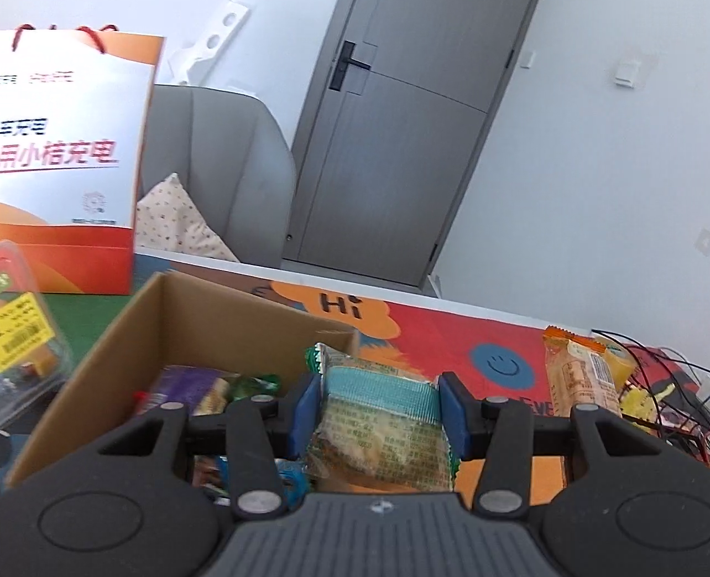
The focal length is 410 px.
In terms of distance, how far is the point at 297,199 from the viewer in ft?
6.29

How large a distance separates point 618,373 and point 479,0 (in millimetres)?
1769

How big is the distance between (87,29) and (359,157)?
65.75 inches

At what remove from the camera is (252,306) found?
288 mm

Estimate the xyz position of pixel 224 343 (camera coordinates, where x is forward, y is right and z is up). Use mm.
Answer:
(301, -100, -42)

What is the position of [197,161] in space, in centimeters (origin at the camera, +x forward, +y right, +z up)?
(82.6, -34.8, 27.4)

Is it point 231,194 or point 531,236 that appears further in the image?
point 531,236

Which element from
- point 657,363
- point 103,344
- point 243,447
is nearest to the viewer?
point 243,447

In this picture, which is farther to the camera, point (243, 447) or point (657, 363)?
point (657, 363)

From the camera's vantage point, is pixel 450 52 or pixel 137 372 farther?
pixel 450 52

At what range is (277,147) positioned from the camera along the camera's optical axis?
2.869ft

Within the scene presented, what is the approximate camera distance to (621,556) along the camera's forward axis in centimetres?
4.0

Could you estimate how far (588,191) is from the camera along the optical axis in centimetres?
111.4

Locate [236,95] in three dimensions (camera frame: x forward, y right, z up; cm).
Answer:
(85.0, -27.9, 44.2)

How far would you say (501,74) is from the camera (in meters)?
1.69

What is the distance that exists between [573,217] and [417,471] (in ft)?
4.19

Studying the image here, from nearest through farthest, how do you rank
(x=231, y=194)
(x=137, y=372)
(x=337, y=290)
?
(x=137, y=372), (x=337, y=290), (x=231, y=194)

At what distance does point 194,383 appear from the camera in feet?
0.86

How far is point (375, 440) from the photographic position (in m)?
0.13

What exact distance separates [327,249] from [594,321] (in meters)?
1.37

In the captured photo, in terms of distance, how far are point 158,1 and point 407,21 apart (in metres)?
1.12

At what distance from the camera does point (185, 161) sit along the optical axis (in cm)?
80.9

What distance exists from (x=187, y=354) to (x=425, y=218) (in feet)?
6.08
